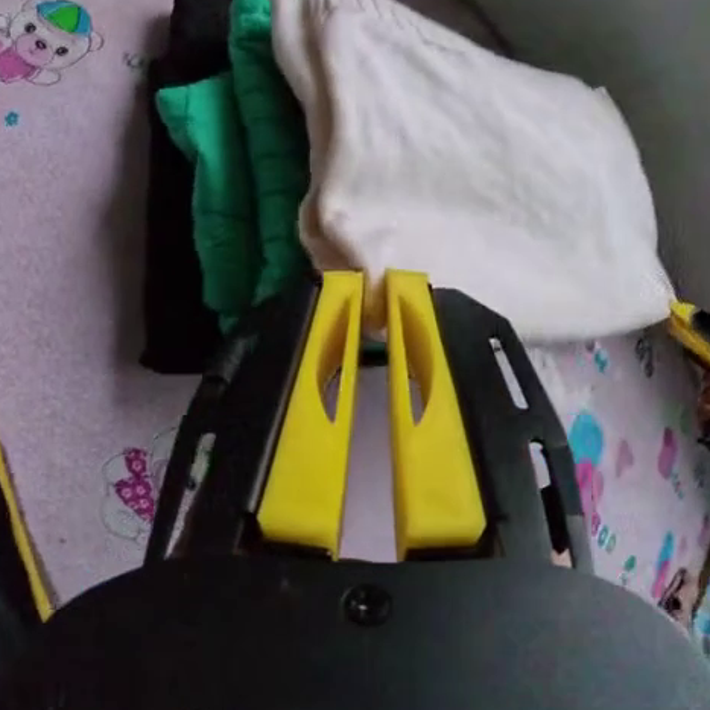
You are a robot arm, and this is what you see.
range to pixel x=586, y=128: 33.3 cm
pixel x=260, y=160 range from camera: 25.5 cm
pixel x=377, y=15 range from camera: 22.9 cm
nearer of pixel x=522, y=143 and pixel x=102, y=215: pixel x=522, y=143
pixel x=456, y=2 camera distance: 56.6 cm
